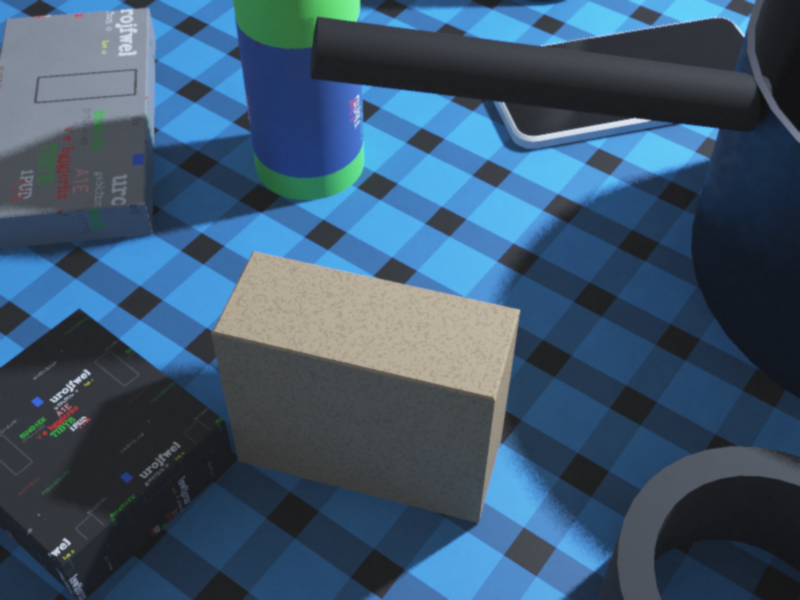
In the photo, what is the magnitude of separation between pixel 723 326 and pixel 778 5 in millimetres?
141

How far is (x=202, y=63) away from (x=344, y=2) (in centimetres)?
16.6

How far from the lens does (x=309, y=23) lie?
17.37 inches

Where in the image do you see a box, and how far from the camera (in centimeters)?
(366, 382), 35.6 centimeters

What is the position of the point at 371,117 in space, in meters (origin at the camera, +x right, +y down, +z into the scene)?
(-0.015, -0.096, 0.559)

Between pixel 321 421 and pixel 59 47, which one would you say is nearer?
pixel 321 421

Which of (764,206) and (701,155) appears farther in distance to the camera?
(701,155)

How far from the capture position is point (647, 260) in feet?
1.63

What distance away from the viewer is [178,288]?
0.48 m

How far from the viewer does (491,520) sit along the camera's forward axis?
1.343 ft

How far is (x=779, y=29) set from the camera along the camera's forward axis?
18.66 inches

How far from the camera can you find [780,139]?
1.273ft

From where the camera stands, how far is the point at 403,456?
38.6 cm

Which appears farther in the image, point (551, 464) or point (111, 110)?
point (111, 110)

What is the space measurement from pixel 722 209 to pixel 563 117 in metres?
0.13

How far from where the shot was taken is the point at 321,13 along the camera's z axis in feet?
1.44

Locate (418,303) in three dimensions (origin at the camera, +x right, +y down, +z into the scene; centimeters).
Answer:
(0.6, 0.1, 36.8)

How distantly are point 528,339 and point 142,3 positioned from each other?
324mm
